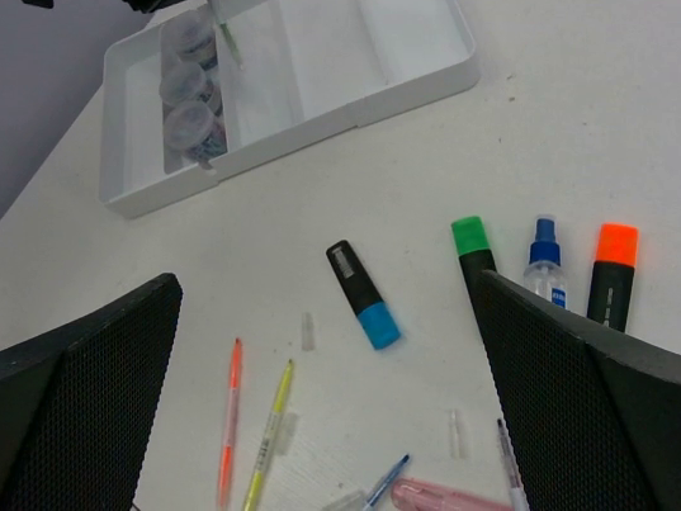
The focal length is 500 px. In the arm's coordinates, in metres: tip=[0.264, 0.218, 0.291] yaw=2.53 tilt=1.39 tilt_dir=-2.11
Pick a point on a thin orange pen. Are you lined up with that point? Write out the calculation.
Thin orange pen: pixel (225, 472)
Where the gripper would land, going straight down: (462, 402)
Gap right in the image ≈ -0.200 m
Gap up in the image ≈ -0.047 m
Image right, in the arm's axes = (cos(yaw), sin(yaw)) = (cos(2.53), sin(2.53)) = (-0.819, 0.574)
Image up, in the arm's axes = (-sin(yaw), cos(yaw)) = (-0.574, -0.819)
Move = gap right * image right + gap up * image up = -0.200 * (-0.819, 0.574) + (-0.047) * (-0.574, -0.819) = (0.191, -0.076) m
Target = tip + move = (0.264, 0.218) + (0.191, -0.076) = (0.455, 0.142) m
Length of the move = sqrt(0.191^2 + (-0.076)^2) = 0.206 m
Lined up (within 0.02 m)? 0.206 >= 0.02, so no
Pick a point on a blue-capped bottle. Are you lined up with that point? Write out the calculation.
Blue-capped bottle: pixel (545, 282)
Where the gripper would land, going straight down: (462, 402)
Gap right in the image ≈ 0.075 m
Gap up in the image ≈ 0.078 m
Image right, in the arm's axes = (cos(yaw), sin(yaw)) = (cos(2.53), sin(2.53)) = (-0.819, 0.574)
Image up, in the arm's axes = (-sin(yaw), cos(yaw)) = (-0.574, -0.819)
Move = gap right * image right + gap up * image up = 0.075 * (-0.819, 0.574) + 0.078 * (-0.574, -0.819) = (-0.106, -0.021) m
Target = tip + move = (0.264, 0.218) + (-0.106, -0.021) = (0.158, 0.197) m
Length of the move = sqrt((-0.106)^2 + (-0.021)^2) = 0.108 m
Lined up (within 0.02 m)? 0.108 >= 0.02, so no
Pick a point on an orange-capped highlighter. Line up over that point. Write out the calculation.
Orange-capped highlighter: pixel (616, 256)
Where the gripper would land, going straight down: (462, 402)
Gap right in the image ≈ 0.128 m
Gap up in the image ≈ 0.095 m
Image right, in the arm's axes = (cos(yaw), sin(yaw)) = (cos(2.53), sin(2.53)) = (-0.819, 0.574)
Image up, in the arm's axes = (-sin(yaw), cos(yaw)) = (-0.574, -0.819)
Move = gap right * image right + gap up * image up = 0.128 * (-0.819, 0.574) + 0.095 * (-0.574, -0.819) = (-0.159, -0.004) m
Target = tip + move = (0.264, 0.218) + (-0.159, -0.004) = (0.105, 0.214) m
Length of the move = sqrt((-0.159)^2 + (-0.004)^2) = 0.159 m
Lined up to begin with (within 0.02 m)? 0.159 >= 0.02, so no
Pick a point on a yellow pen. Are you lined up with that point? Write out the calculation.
Yellow pen: pixel (266, 446)
Where the gripper would land, going straight down: (462, 402)
Gap right in the image ≈ -0.162 m
Gap up in the image ≈ -0.028 m
Image right, in the arm's axes = (cos(yaw), sin(yaw)) = (cos(2.53), sin(2.53)) = (-0.819, 0.574)
Image up, in the arm's axes = (-sin(yaw), cos(yaw)) = (-0.574, -0.819)
Move = gap right * image right + gap up * image up = -0.162 * (-0.819, 0.574) + (-0.028) * (-0.574, -0.819) = (0.149, -0.070) m
Target = tip + move = (0.264, 0.218) + (0.149, -0.070) = (0.413, 0.148) m
Length of the move = sqrt(0.149^2 + (-0.070)^2) = 0.165 m
Lined up (within 0.02 m)? 0.165 >= 0.02, so no
